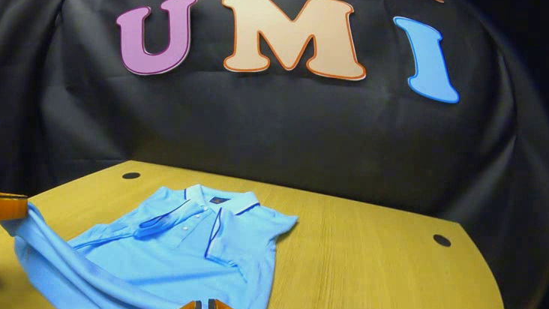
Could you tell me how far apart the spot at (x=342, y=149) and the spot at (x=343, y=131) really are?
5.3 centimeters

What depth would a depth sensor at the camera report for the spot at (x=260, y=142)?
65.4 centimeters

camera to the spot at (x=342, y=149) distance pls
62.8 centimeters

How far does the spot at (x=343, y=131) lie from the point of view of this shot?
61.7 centimeters

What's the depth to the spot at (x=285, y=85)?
61.2 centimeters

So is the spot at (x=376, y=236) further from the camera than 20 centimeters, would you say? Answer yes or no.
Yes

